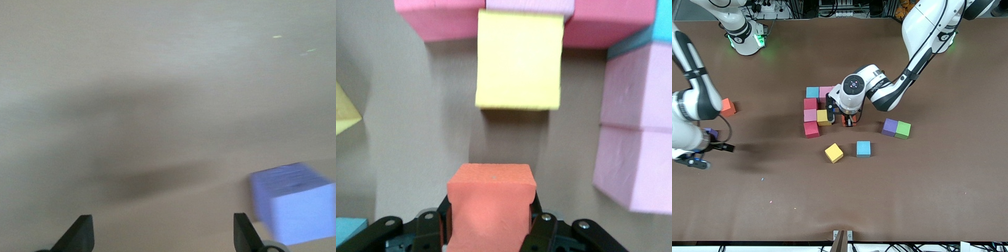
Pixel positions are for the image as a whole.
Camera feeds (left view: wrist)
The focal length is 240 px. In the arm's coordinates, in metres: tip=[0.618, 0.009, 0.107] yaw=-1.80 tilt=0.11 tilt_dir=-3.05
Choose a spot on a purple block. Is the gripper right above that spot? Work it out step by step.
Purple block: pixel (295, 202)
Spot straight below the gripper: (165, 160)
Offset right in the image ≈ 0.127 m
Offset up in the image ≈ -0.029 m
Image right, in the arm's axes = (cos(yaw), sin(yaw)) = (cos(-1.80), sin(-1.80)) = (-0.227, -0.974)
Image up, in the arm's axes = (-sin(yaw), cos(yaw)) = (0.974, -0.227)
Move = offset right × image right + offset up × image up = 0.127 × (-0.227, -0.974) + (-0.029) × (0.974, -0.227) = (-0.057, -0.117) m
Target = tip + move = (0.618, 0.009) + (-0.057, -0.117) = (0.561, -0.108) m
Length of the move = √((-0.057)² + (-0.117)²) = 0.130 m
Lined up (within 0.02 m)? 0.130 ≥ 0.02, so no
